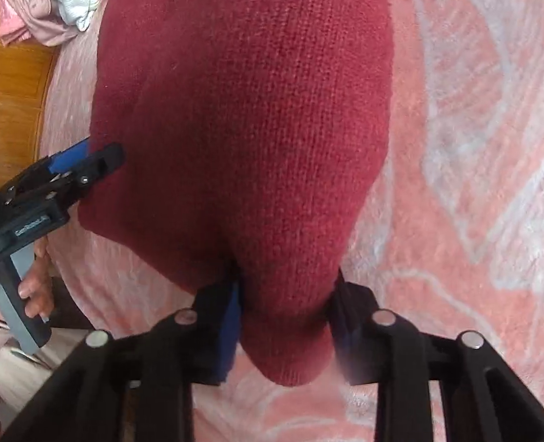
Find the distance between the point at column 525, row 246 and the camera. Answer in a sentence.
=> The depth of the point at column 525, row 246 is 94 mm.
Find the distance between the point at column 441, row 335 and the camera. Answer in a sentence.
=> The depth of the point at column 441, row 335 is 119 mm.
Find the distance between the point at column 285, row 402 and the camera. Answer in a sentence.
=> The depth of the point at column 285, row 402 is 180 mm.
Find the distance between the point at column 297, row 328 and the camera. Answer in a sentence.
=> The depth of the point at column 297, row 328 is 107 mm.
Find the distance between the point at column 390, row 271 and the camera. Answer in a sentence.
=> The depth of the point at column 390, row 271 is 135 mm.
